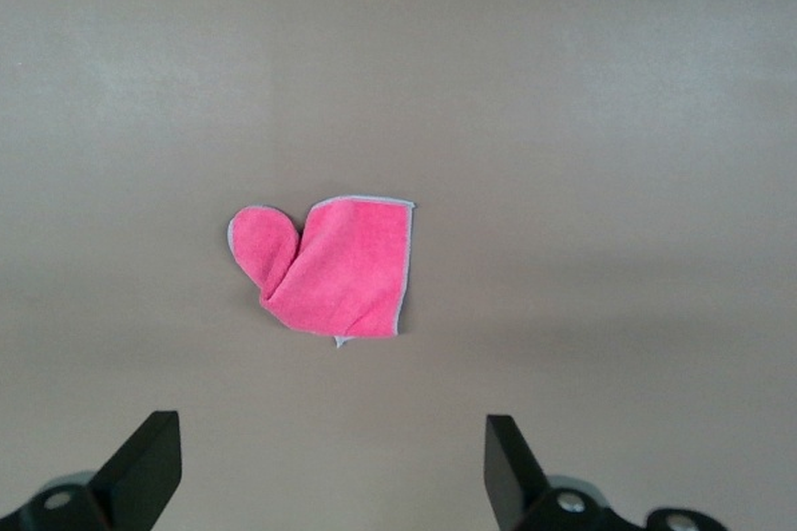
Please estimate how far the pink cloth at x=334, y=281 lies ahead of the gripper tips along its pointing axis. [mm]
379
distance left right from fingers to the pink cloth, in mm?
left 25
